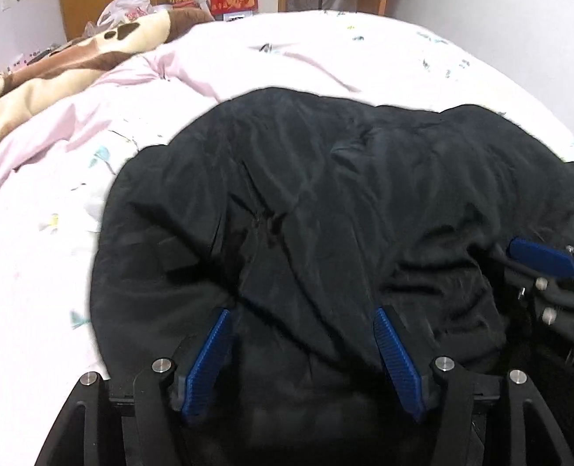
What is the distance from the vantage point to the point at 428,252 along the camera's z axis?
4.90 inches

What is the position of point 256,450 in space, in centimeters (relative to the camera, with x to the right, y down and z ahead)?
(-1.8, 10.8, 10.3)

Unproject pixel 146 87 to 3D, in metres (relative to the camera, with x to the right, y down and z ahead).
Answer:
(-0.258, -0.262, 0.392)

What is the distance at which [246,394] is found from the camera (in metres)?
0.12

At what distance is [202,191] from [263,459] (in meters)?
0.15

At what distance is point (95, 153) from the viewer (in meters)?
0.25

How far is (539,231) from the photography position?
13.6 cm

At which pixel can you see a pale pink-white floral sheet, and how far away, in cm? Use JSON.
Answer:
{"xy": [308, 46], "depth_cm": 47.2}

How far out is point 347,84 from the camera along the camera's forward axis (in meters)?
0.37

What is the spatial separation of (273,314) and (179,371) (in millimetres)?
61

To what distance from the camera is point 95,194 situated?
218mm

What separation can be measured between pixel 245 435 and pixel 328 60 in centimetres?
52.1

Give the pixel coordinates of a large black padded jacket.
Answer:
[329, 205]

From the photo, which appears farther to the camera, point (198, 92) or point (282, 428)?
point (198, 92)

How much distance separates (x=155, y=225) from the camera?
151mm

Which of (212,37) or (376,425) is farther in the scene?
(212,37)

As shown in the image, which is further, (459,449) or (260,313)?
(260,313)

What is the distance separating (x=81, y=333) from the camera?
0.15m

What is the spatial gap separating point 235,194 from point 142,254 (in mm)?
68
